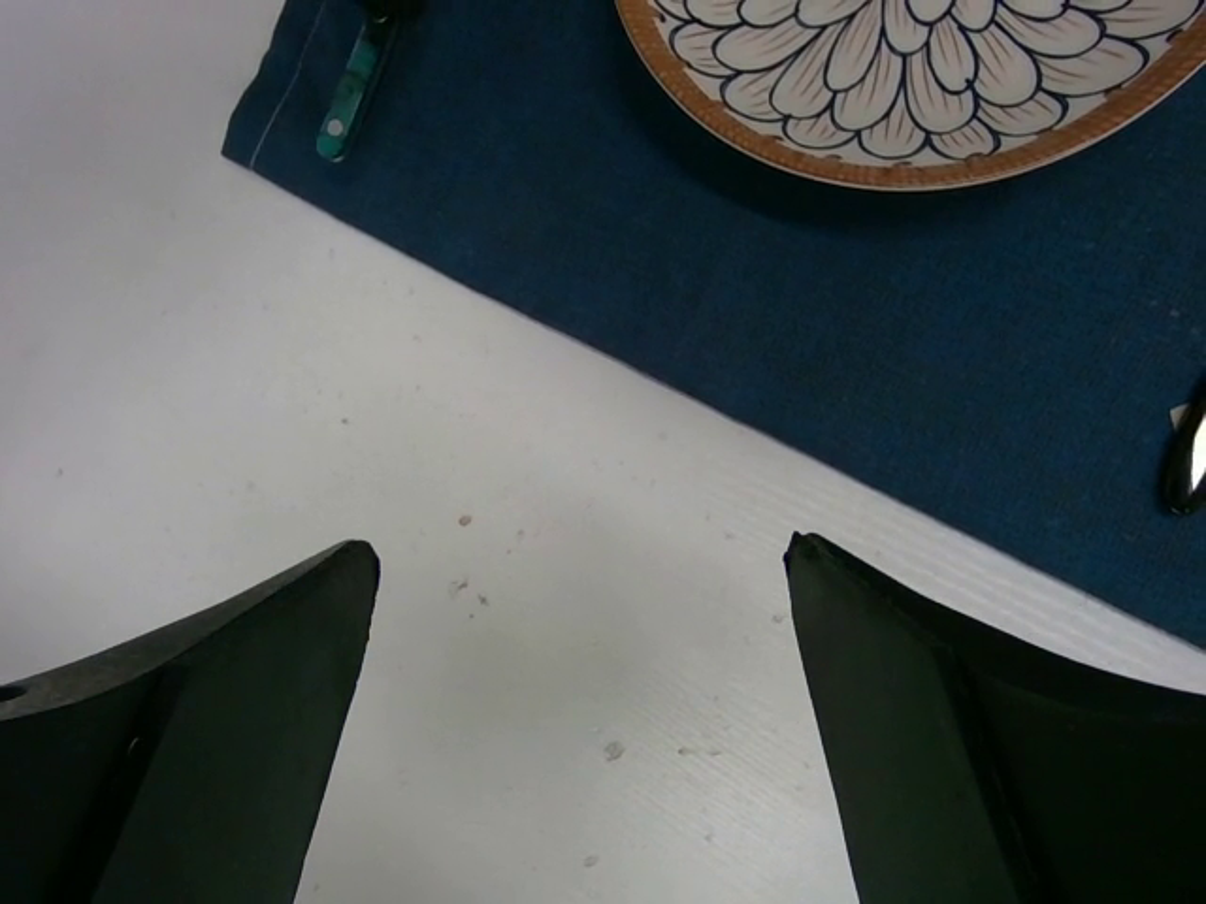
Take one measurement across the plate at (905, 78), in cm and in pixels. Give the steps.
Physical span ~ 14.2 cm
Edge pixels: (669, 95), (1165, 95)
Span in the image = 1165 - 669 = 496 px
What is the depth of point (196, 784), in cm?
8.5
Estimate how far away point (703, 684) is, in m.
0.278
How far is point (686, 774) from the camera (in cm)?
28.0
